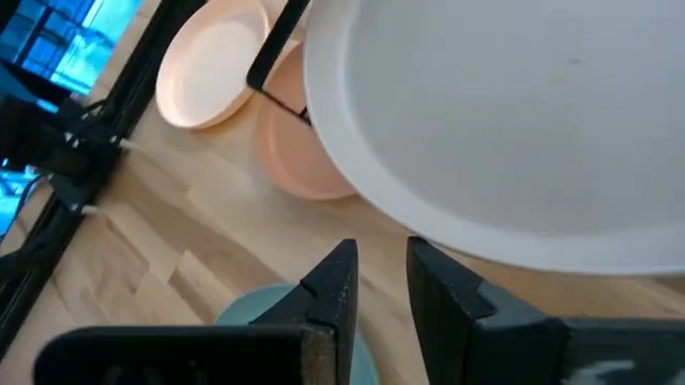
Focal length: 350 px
nearest to cam (the point at 86,182|the point at 545,34): point at 545,34
nearest to cam (the point at 37,90|the point at 221,80): point at 221,80
nearest to cam (the point at 91,198|the point at 421,54): point at 421,54
